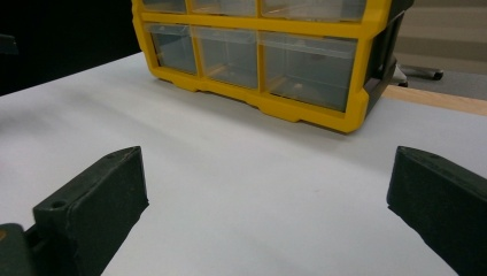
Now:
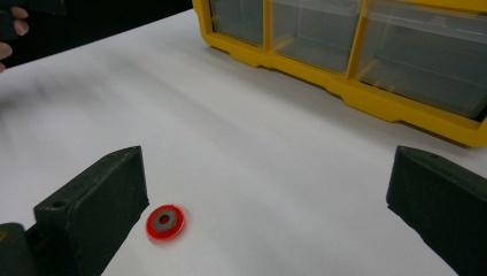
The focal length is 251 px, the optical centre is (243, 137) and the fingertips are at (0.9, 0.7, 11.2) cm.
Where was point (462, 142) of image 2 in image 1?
[340, 129]
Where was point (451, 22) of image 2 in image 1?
[308, 43]
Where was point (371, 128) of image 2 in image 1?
[280, 128]
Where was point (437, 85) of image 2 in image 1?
[318, 90]
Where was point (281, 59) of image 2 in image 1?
[212, 82]
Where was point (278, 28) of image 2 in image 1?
[209, 59]
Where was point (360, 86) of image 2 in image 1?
[270, 97]
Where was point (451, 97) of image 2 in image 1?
[328, 97]
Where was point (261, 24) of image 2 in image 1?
[194, 57]
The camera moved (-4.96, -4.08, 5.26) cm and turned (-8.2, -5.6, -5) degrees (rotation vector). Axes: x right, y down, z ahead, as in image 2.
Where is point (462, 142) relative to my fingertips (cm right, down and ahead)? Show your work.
Same point in image 1: (340, 129)
Lens distortion: small
With the camera's turn undone = (340, 129) rotated by (8.2, 5.6, 5) degrees = (373, 102)
Shift in x = 373 − 462 = -89 px
Pixels from centre = 373 − 243 = 130 px
Depth = (focal length × move right − pixels from centre × move ahead) / shift = (251 × (-4.96) − 130 × 5.26) / (-89) = (-1244.96 − 683.8) / (-89) = -1928.76 / (-89) = 21.7 cm
Right of the camera ≈ 19.2 cm
Down from the camera ≈ 0.4 cm
From the fingertips = (right, down, depth) − fingertips = (19.2, 0.4, 21.7) − (0.9, 0.7, 11.2) = (18.3, -0.3, 10.5) cm
Between the fingers? no
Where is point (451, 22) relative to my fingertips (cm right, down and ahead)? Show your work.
Same point in image 1: (308, 43)
Lens distortion: small
With the camera's turn undone = (308, 43) rotated by (8.2, 5.6, 5) degrees = (351, 3)
Shift in x = 351 − 451 = -100 px
Pixels from centre = 351 − 243 = 108 px
Depth = (focal length × move right − pixels from centre × move ahead) / shift = (251 × (-4.96) − 108 × 5.26) / (-100) = (-1244.96 − 568.08) / (-100) = -1813.04 / (-100) = 18.1 cm
Right of the camera ≈ 15.2 cm
Down from the camera ≈ -8.4 cm
From the fingertips = (right, down, depth) − fingertips = (15.2, -8.4, 18.1) − (0.9, 0.7, 11.2) = (14.3, -9.1, 6.9) cm
Between the fingers? no
